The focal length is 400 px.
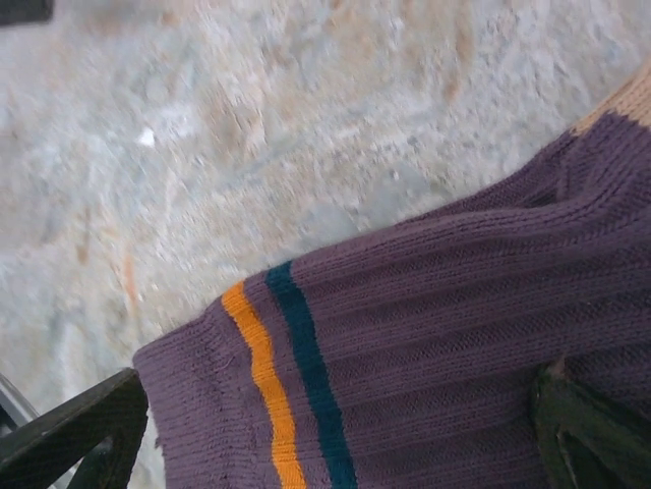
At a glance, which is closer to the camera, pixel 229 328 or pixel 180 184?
pixel 229 328

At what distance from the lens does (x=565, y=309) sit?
0.304 ft

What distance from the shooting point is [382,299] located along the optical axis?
0.368ft

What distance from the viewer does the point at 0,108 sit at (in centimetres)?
26.6

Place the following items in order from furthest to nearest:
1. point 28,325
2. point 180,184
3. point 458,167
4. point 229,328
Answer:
point 28,325 > point 180,184 > point 229,328 > point 458,167

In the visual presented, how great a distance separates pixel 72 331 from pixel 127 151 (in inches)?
3.90

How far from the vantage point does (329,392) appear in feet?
0.382

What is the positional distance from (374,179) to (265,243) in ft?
0.155

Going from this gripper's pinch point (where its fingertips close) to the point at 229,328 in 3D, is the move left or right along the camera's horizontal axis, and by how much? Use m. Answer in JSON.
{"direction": "left", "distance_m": 0.037}

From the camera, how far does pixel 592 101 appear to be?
9.9 centimetres

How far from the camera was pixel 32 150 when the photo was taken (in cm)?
24.1

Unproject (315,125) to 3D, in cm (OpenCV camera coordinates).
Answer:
(-0.5, -4.2, 13.9)

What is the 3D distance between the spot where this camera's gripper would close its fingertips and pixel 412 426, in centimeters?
2.6

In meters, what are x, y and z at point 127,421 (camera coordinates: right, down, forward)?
(-0.045, 0.039, 0.087)

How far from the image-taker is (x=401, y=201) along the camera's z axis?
0.400 ft

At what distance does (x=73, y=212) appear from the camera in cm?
21.3

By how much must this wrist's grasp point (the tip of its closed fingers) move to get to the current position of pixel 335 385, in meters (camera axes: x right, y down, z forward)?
(0.000, 0.006, 0.021)

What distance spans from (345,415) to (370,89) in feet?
0.332

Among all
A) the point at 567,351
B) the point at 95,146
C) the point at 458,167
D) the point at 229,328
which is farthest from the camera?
the point at 95,146

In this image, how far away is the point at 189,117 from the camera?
17.2 centimetres

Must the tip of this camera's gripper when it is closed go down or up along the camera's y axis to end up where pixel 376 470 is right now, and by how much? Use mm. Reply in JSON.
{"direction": "down", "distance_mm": 27}

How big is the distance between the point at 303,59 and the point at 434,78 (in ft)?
0.167

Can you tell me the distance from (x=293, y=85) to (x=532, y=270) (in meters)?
0.102

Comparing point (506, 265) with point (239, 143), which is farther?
point (239, 143)

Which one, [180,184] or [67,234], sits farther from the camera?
[67,234]

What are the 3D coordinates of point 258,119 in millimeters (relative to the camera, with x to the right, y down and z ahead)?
(-27, -48, 152)

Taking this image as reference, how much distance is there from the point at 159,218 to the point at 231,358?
0.077m
